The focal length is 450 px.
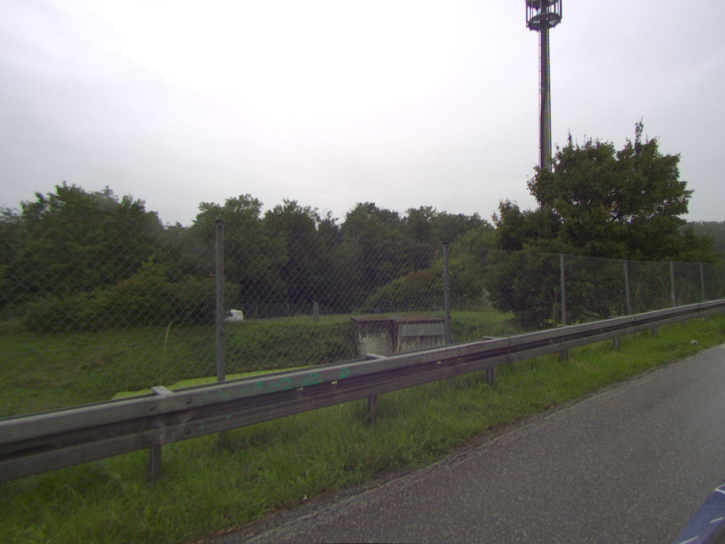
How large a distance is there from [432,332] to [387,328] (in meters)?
4.05

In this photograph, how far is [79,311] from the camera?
1363 inches

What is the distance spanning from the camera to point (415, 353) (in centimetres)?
4053

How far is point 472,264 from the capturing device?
56.8 meters

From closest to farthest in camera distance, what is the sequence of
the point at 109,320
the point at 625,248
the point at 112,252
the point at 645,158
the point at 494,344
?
the point at 625,248
the point at 645,158
the point at 109,320
the point at 494,344
the point at 112,252

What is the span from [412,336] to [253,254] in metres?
32.6

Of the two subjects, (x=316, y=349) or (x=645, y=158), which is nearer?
(x=645, y=158)

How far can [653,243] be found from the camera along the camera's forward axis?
1602 centimetres

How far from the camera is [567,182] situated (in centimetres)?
1726

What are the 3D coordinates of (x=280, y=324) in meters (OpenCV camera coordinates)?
(-7.57, 4.65, 41.57)

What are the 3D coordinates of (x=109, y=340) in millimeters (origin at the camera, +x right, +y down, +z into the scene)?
(-19383, 5030, 34824)

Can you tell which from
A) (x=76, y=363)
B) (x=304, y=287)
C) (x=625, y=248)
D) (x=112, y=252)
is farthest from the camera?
(x=304, y=287)

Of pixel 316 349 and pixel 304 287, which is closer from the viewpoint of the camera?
pixel 316 349

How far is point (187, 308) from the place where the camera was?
126 feet

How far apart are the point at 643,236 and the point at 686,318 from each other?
5.53 m

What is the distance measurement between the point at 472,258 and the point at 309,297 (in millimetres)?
31537

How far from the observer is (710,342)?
8868 mm

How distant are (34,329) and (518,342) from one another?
38523 millimetres

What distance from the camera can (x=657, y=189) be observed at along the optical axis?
1604 centimetres

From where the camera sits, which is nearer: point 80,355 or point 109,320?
point 80,355

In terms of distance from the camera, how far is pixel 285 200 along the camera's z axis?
77616 millimetres

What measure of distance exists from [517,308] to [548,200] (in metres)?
4.63

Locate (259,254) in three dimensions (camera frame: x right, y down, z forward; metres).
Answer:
(-14.66, -2.42, 64.50)
